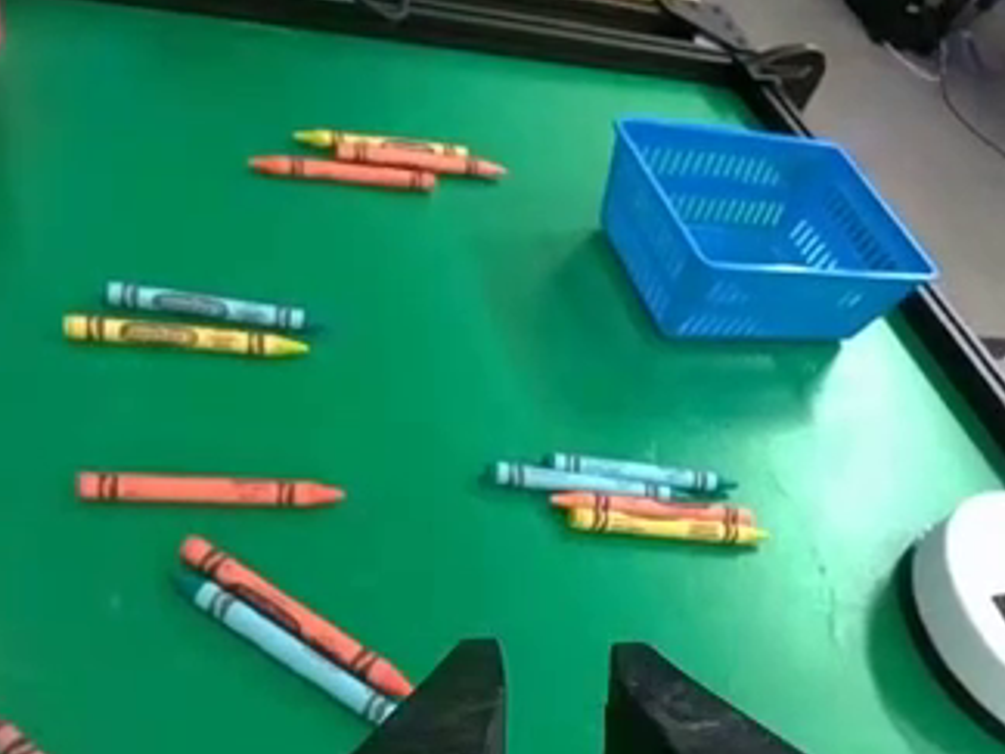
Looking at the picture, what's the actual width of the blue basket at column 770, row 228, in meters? Around 0.161 m across.
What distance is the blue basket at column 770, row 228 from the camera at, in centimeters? It's roughly 58.4 cm from the lens.
